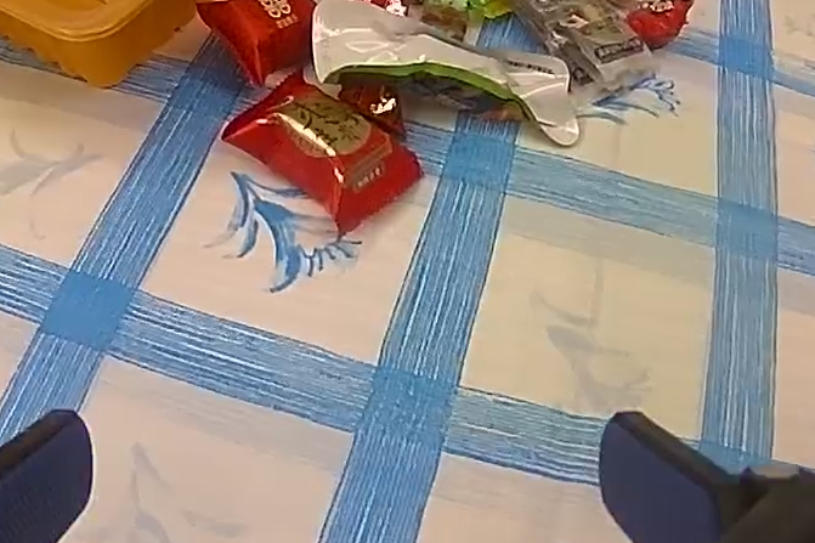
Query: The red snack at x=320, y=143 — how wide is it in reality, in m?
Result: 0.036
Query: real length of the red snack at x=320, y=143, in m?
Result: 0.062
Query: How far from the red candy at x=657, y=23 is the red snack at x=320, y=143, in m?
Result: 0.180
